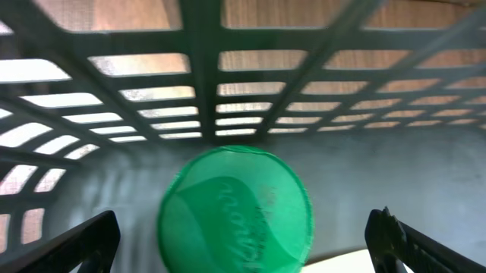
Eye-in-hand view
how far the green lid from gripper fingers 0.006 meters
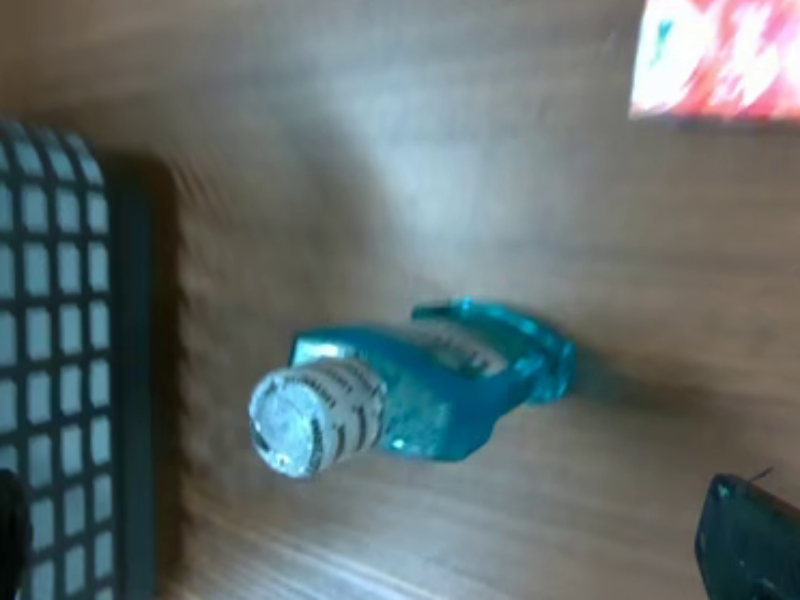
how far the snack bag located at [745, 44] from gripper fingers 0.248 meters
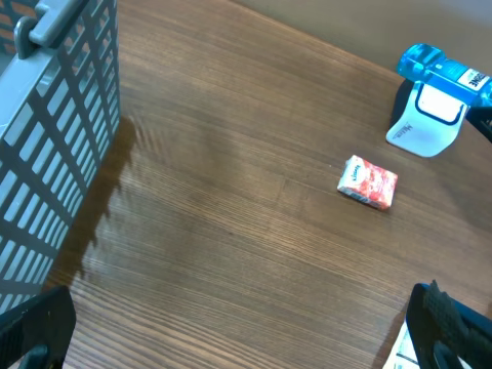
how far the blue mouthwash bottle from gripper fingers 0.408 meters
